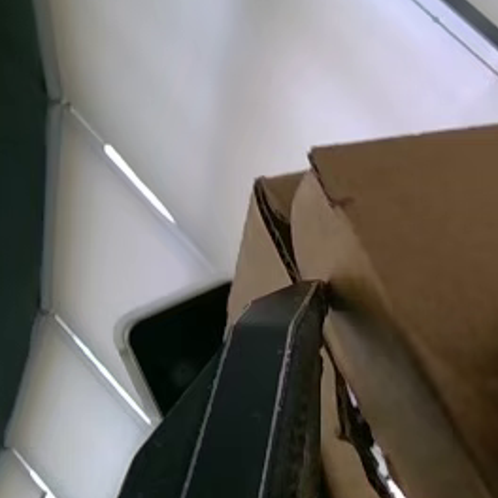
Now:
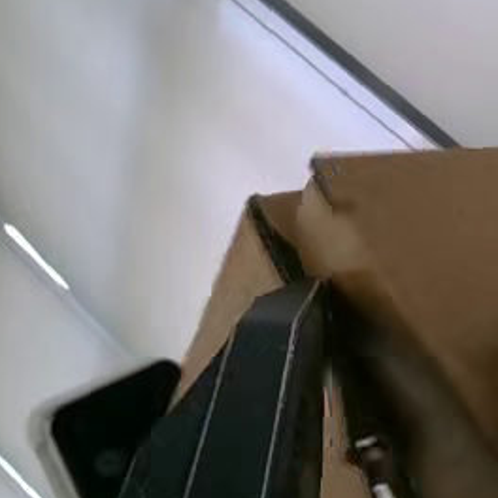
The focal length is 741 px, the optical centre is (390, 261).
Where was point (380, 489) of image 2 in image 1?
moved
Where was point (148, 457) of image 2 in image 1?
on the gripper
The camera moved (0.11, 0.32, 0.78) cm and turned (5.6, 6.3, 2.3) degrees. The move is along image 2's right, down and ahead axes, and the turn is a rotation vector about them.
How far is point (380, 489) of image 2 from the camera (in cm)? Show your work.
In image 1: it moved, so can't triangulate
Depth by eye ≈ 9.9 cm
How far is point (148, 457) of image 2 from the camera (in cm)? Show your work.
In image 1: it moves with the camera, so can't triangulate
Depth by eye ≈ 6.7 cm
